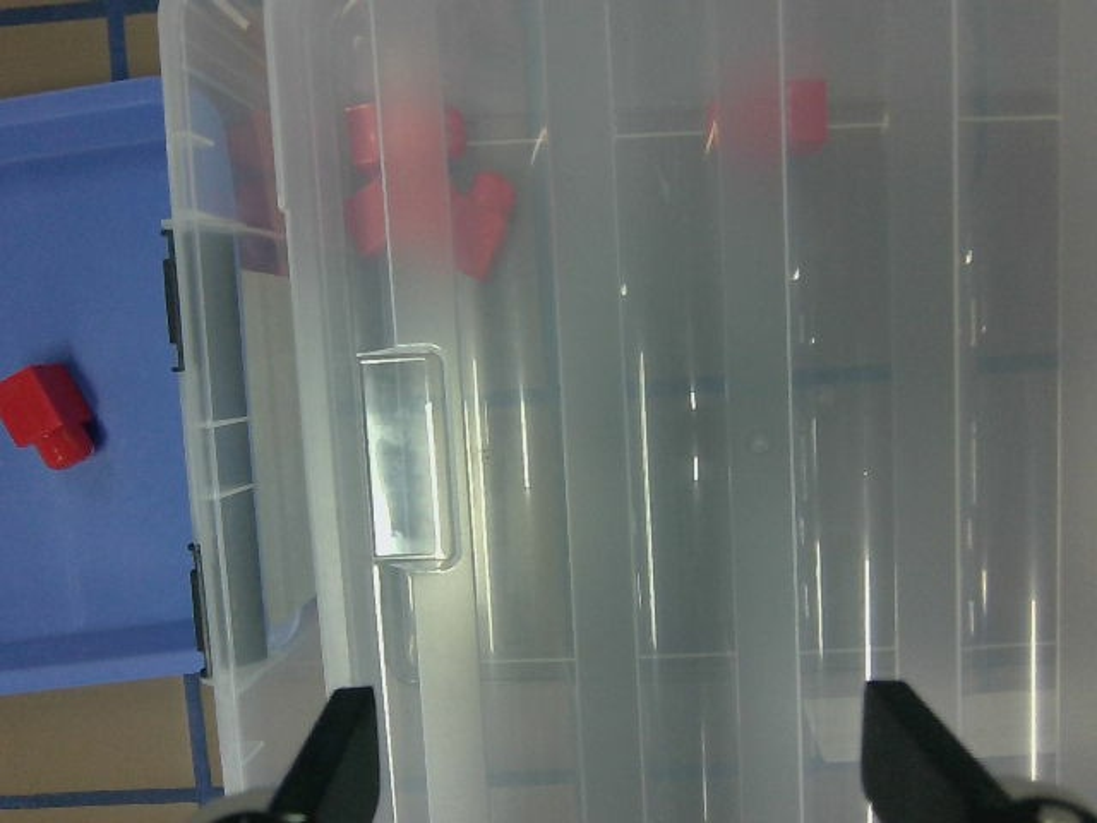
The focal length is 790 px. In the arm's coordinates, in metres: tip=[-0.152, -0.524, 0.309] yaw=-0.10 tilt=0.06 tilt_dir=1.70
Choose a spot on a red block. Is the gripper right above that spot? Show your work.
Red block: pixel (43, 407)
Going straight down, the gripper lands at: (586, 482)
Gap right in the image ≈ -0.301 m
Gap up in the image ≈ 0.052 m
Image right, in the arm's axes = (cos(yaw), sin(yaw)) = (cos(-0.10), sin(-0.10)) = (0.995, -0.100)
Image up, in the arm's axes = (-sin(yaw), cos(yaw)) = (0.100, 0.995)
Move = gap right × image right + gap up × image up = -0.301 × (0.995, -0.100) + 0.052 × (0.100, 0.995) = (-0.294, 0.082) m
Goal = tip + move = (-0.152, -0.524) + (-0.294, 0.082) = (-0.446, -0.442) m
Distance to move = √((-0.294)² + 0.082²) = 0.305 m
Lined up (within 0.02 m)? 0.305 ≥ 0.02, so no
